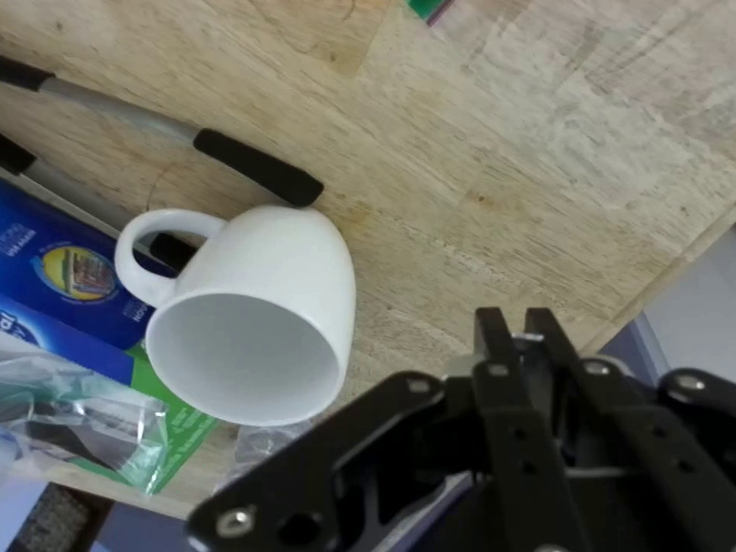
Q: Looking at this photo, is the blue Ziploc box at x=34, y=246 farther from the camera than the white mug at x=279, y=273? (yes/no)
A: yes
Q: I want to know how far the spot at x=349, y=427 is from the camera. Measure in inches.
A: 4.2 in
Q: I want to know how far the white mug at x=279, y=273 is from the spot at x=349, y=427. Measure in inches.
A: 6.4 in
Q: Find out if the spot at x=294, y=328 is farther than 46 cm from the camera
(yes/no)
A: no
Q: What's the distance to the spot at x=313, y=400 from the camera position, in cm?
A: 29.4 cm
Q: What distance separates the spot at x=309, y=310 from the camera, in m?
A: 0.256 m
